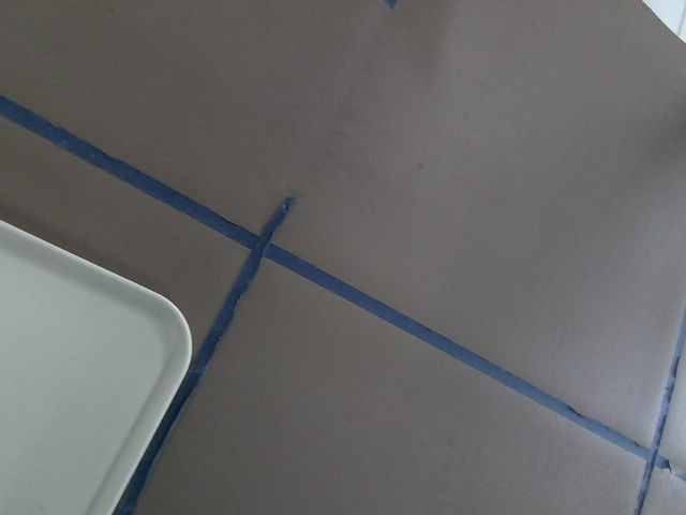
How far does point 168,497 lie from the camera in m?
0.282

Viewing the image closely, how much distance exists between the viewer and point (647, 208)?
1.540ft

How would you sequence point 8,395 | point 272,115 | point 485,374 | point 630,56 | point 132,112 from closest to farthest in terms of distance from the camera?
point 8,395, point 132,112, point 272,115, point 485,374, point 630,56

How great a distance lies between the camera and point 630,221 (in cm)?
45.8

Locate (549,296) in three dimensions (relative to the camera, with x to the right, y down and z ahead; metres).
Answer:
(0.169, 0.030, 0.410)

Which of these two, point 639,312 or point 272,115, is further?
point 639,312

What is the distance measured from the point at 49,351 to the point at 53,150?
4.28 inches

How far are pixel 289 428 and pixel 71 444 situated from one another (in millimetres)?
122

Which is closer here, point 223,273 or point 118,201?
point 118,201

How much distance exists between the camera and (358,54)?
35.5 cm

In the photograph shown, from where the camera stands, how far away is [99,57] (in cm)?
28.6

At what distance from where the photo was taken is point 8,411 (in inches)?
9.96

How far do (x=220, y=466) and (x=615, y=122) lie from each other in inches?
17.37

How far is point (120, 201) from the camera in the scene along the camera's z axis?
284 mm

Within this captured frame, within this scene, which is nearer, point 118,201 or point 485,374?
point 118,201

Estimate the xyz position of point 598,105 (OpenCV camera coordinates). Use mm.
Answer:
(232, -141, 452)

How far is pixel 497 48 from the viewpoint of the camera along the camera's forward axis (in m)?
0.409

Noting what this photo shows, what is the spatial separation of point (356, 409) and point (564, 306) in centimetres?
20.4

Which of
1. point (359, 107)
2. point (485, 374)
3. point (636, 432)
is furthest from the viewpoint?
point (636, 432)

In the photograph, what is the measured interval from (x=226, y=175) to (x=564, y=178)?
28.8 centimetres

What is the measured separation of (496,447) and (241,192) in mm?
265

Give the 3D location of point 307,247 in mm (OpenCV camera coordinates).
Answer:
(-24, -9, 328)

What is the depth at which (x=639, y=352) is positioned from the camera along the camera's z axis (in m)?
0.449
